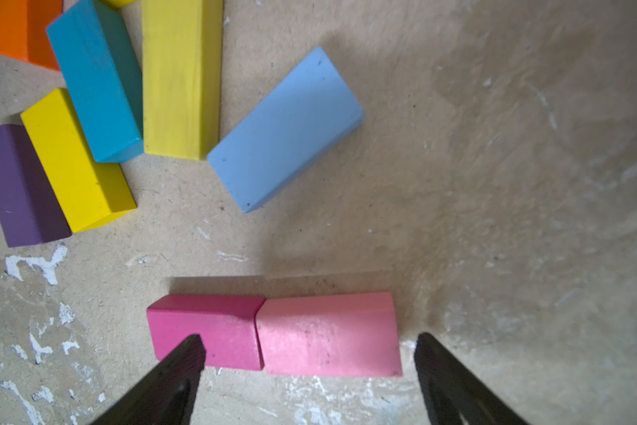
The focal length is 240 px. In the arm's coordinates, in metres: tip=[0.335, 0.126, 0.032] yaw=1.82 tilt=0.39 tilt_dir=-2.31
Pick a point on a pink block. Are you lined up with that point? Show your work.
Pink block: pixel (330, 333)
Going straight down, the gripper lands at: (311, 335)
Error right in the image ≈ 0.008 m
Error up in the image ≈ 0.002 m
Image right, in the arm's axes = (cos(yaw), sin(yaw)) = (cos(1.82), sin(1.82)) = (-0.247, 0.969)
Image up, in the arm's axes = (-sin(yaw), cos(yaw)) = (-0.969, -0.247)
Move = error right × image right + error up × image up = 0.008 × (-0.247, 0.969) + 0.002 × (-0.969, -0.247) = (-0.004, 0.007) m
Target = tip + move = (0.335, 0.126) + (-0.004, 0.007) = (0.331, 0.133) m
Length of the move = √((-0.004)² + 0.007²) = 0.008 m
Lined up (within 0.02 m)? 0.008 < 0.02, so yes
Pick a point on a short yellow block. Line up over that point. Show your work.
Short yellow block: pixel (74, 162)
Going straight down, the gripper lands at: (311, 335)
Error right in the image ≈ -0.118 m
Error up in the image ≈ 0.068 m
Image right, in the arm's axes = (cos(yaw), sin(yaw)) = (cos(1.82), sin(1.82)) = (-0.247, 0.969)
Image up, in the arm's axes = (-sin(yaw), cos(yaw)) = (-0.969, -0.247)
Move = error right × image right + error up × image up = -0.118 × (-0.247, 0.969) + 0.068 × (-0.969, -0.247) = (-0.037, -0.131) m
Target = tip + move = (0.335, 0.126) + (-0.037, -0.131) = (0.298, -0.005) m
Length of the move = √((-0.037)² + (-0.131)²) = 0.136 m
Lined up already (within 0.02 m)? 0.136 ≥ 0.02, so no
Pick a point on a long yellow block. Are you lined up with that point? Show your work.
Long yellow block: pixel (181, 77)
Going straight down, the gripper lands at: (311, 335)
Error right in the image ≈ -0.056 m
Error up in the image ≈ 0.100 m
Image right, in the arm's axes = (cos(yaw), sin(yaw)) = (cos(1.82), sin(1.82)) = (-0.247, 0.969)
Image up, in the arm's axes = (-sin(yaw), cos(yaw)) = (-0.969, -0.247)
Move = error right × image right + error up × image up = -0.056 × (-0.247, 0.969) + 0.100 × (-0.969, -0.247) = (-0.083, -0.079) m
Target = tip + move = (0.335, 0.126) + (-0.083, -0.079) = (0.252, 0.047) m
Length of the move = √((-0.083)² + (-0.079)²) = 0.115 m
Lined up (within 0.02 m)? 0.115 ≥ 0.02, so no
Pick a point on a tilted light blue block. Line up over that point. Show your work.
Tilted light blue block: pixel (284, 128)
Going straight down, the gripper lands at: (311, 335)
Error right in the image ≈ -0.011 m
Error up in the image ≈ 0.079 m
Image right, in the arm's axes = (cos(yaw), sin(yaw)) = (cos(1.82), sin(1.82)) = (-0.247, 0.969)
Image up, in the arm's axes = (-sin(yaw), cos(yaw)) = (-0.969, -0.247)
Move = error right × image right + error up × image up = -0.011 × (-0.247, 0.969) + 0.079 × (-0.969, -0.247) = (-0.074, -0.030) m
Target = tip + move = (0.335, 0.126) + (-0.074, -0.030) = (0.261, 0.096) m
Length of the move = √((-0.074)² + (-0.030)²) = 0.080 m
Lined up already (within 0.02 m)? 0.080 ≥ 0.02, so no
